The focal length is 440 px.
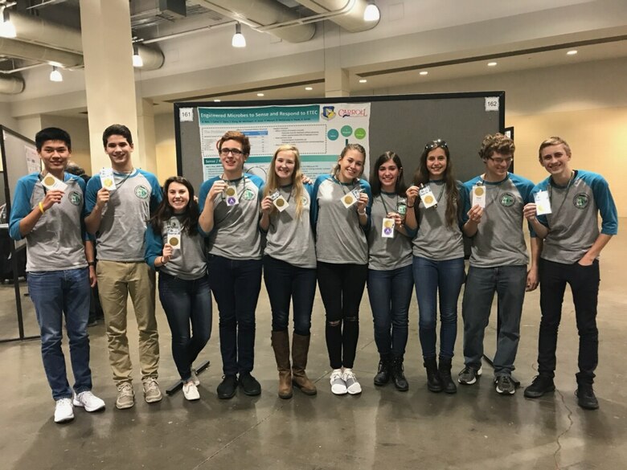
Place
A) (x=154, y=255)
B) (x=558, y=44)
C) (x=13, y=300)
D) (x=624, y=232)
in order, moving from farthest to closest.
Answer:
(x=624, y=232), (x=558, y=44), (x=13, y=300), (x=154, y=255)

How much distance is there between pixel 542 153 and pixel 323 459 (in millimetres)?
2140

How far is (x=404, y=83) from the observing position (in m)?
10.8

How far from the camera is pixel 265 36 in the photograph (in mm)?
8992

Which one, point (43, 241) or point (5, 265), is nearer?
point (43, 241)

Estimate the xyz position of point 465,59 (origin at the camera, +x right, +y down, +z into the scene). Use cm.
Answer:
(294, -340, 861)

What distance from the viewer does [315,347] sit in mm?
3814

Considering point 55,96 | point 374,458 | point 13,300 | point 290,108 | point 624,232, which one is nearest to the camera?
point 374,458

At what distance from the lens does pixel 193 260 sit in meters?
2.74

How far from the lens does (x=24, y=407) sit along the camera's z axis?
2887mm

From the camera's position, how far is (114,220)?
8.81ft

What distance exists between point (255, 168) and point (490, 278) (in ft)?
6.12

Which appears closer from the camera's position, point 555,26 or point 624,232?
point 555,26

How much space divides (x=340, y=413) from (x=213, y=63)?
8754 mm

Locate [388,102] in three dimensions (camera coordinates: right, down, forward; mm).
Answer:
(568, -1002, 3348)

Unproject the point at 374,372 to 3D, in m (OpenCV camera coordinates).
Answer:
(0.46, 1.02, 3.29)

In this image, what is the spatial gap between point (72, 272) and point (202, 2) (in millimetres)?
5030

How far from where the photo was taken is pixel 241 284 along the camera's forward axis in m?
2.76

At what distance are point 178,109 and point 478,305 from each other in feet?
8.47

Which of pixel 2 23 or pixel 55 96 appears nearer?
pixel 2 23

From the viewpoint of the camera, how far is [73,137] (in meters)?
13.6

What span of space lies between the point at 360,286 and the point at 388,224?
43 centimetres

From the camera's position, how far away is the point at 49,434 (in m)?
2.55
